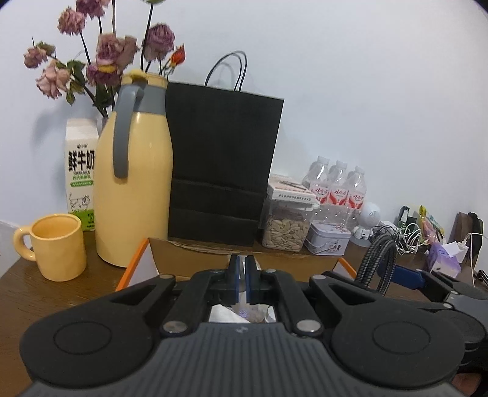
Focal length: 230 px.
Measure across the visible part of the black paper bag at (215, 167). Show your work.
Actual size ≈ 32.1 cm
Edge pixels: (205, 241), (226, 90)
Size in pixels = √((226 − 205)² + (241 − 90)²) = 152 px
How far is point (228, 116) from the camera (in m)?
0.43
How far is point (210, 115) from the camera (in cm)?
42.8
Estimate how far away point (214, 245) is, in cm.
48.3
